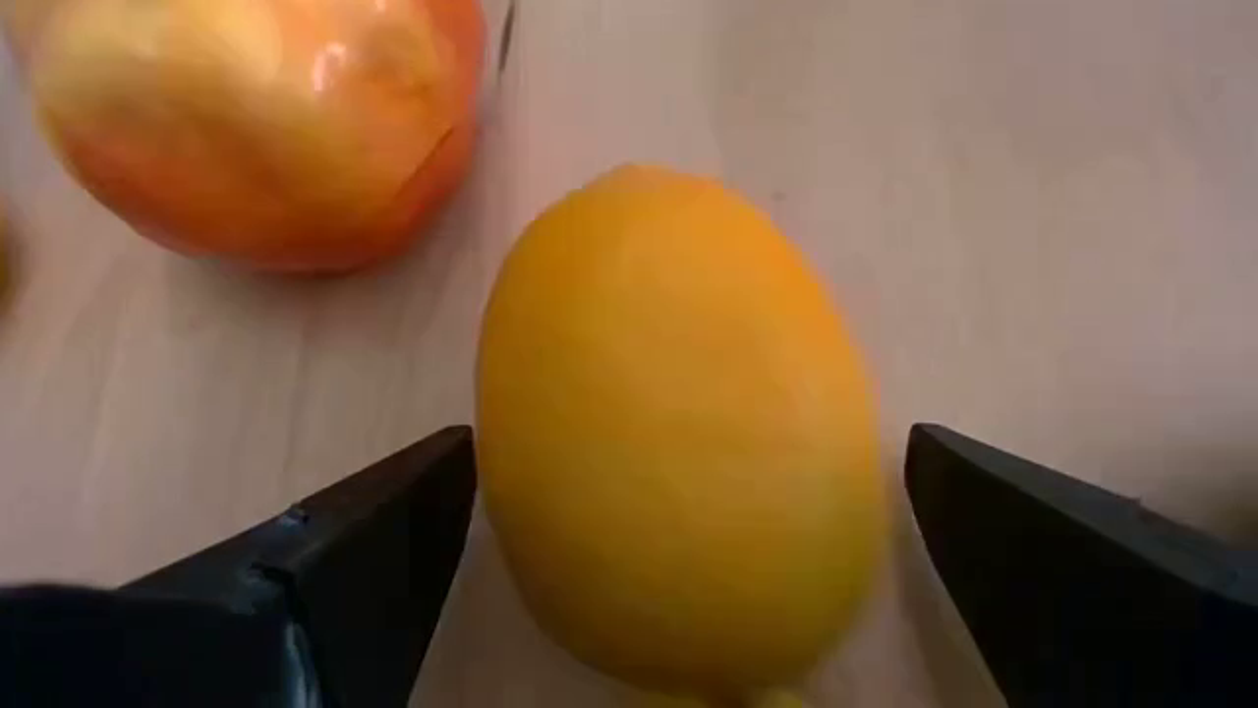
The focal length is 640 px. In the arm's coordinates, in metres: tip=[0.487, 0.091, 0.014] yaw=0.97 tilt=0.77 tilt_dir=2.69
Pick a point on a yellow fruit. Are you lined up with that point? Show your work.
Yellow fruit: at (679, 445)
Going straight down, the gripper lands at: (689, 463)
Offset right in the image: about 0.000 m
Offset up in the image: about -0.006 m, ignoring height (the point only appears above the landing spot because of the viewpoint)
Image right, in the arm's axes = (cos(yaw), sin(yaw)) = (cos(0.97), sin(0.97)) = (0.565, 0.825)
Image up, in the arm's axes = (-sin(yaw), cos(yaw)) = (-0.825, 0.565)
Move = offset right * image right + offset up * image up = 0.000 * (0.565, 0.825) + (-0.006) * (-0.825, 0.565) = (0.005, -0.003) m
Goal = tip + move = (0.487, 0.091) + (0.005, -0.003) = (0.492, 0.088) m
Length of the move = sqrt(0.005^2 + (-0.003)^2) = 0.006 m
Lined up (within 0.02 m)? 0.006 < 0.02, so yes
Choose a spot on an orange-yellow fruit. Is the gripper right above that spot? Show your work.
Orange-yellow fruit: at (260, 118)
Going straight down, the gripper lands at: (689, 463)
Offset right in the image: about -0.062 m
Offset up in the image: about 0.046 m
Image right, in the arm's axes = (cos(yaw), sin(yaw)) = (cos(0.97), sin(0.97)) = (0.565, 0.825)
Image up, in the arm's axes = (-sin(yaw), cos(yaw)) = (-0.825, 0.565)
Move = offset right * image right + offset up * image up = -0.062 * (0.565, 0.825) + 0.046 * (-0.825, 0.565) = (-0.073, -0.025) m
Goal = tip + move = (0.487, 0.091) + (-0.073, -0.025) = (0.414, 0.066) m
Length of the move = sqrt((-0.073)^2 + (-0.025)^2) = 0.077 m
Lined up (within 0.02 m)? 0.077 >= 0.02, so no
